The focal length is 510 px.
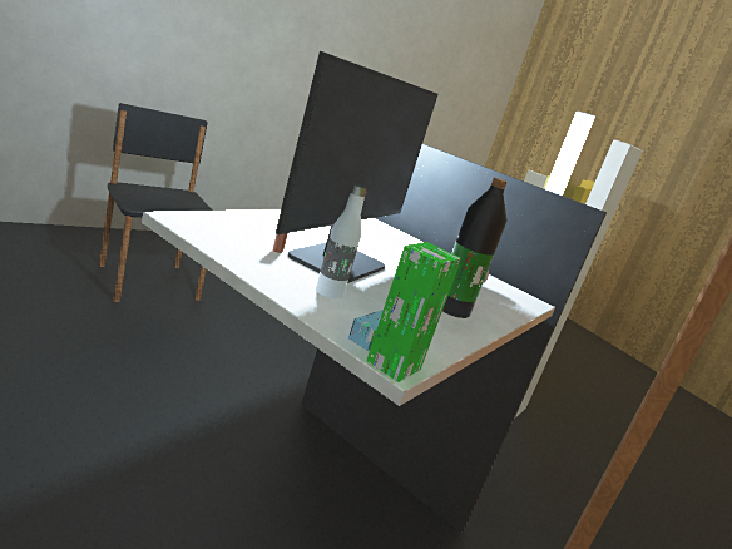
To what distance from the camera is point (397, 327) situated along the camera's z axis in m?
0.801

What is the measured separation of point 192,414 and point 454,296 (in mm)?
1224

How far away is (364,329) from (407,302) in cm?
12.5

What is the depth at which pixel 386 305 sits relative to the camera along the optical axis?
2.653ft

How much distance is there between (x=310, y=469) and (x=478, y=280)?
1061 millimetres

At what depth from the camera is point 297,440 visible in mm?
1926

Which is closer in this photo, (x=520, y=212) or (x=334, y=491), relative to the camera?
(x=520, y=212)

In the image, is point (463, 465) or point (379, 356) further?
point (463, 465)

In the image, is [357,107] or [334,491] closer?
[357,107]

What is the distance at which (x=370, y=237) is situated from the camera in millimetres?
1514

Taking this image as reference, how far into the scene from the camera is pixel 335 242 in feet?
3.284

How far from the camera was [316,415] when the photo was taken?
2.083 m

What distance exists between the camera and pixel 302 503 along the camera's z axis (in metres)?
1.667

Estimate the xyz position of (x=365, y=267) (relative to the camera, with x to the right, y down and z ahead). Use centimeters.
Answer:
(-0.1, -1.7, 123.1)

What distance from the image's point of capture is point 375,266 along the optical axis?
126.0 centimetres

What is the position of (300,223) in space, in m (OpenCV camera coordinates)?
(-0.130, -0.101, 1.017)

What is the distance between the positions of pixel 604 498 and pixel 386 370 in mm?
348
